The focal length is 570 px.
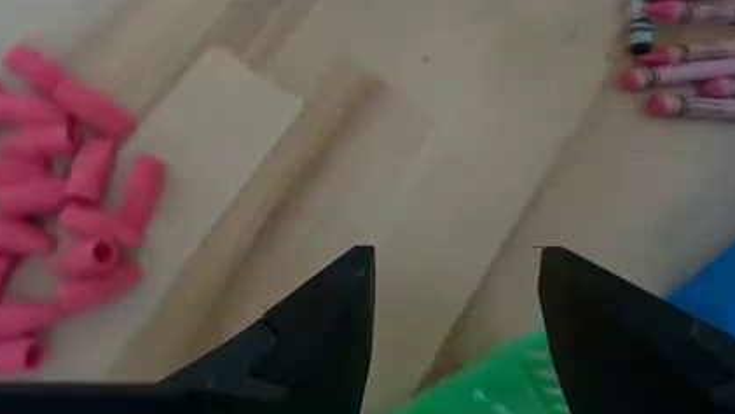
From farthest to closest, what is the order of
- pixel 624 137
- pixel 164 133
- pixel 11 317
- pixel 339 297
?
1. pixel 624 137
2. pixel 164 133
3. pixel 11 317
4. pixel 339 297

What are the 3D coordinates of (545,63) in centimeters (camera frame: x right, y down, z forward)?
(7.4, -5.9, 22.6)

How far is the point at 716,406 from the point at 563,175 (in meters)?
0.176

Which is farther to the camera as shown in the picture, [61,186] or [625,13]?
[625,13]

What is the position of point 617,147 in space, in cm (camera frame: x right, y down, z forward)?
(10.4, -2.5, 22.6)

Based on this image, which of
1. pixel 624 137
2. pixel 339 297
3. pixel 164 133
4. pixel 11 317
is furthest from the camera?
pixel 624 137

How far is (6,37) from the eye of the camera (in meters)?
0.203

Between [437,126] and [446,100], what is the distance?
0.011 m

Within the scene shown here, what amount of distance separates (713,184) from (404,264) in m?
0.138

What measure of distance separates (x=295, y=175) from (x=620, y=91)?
5.48 inches

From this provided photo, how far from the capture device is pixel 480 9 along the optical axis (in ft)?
0.739

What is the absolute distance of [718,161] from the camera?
0.756 ft

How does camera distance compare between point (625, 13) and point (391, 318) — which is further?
point (625, 13)

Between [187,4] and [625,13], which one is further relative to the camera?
[625,13]

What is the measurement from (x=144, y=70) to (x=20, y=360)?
10.2 centimetres

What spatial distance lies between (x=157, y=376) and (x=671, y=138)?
0.717 ft

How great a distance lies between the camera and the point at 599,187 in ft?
0.732

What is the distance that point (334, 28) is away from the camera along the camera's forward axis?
0.217m

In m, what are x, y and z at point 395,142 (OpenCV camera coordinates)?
(0.011, -0.025, 0.215)

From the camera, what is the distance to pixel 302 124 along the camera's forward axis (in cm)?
21.2

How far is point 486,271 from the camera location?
0.214 m

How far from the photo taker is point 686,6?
0.232 meters

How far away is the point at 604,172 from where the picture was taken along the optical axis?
224 mm
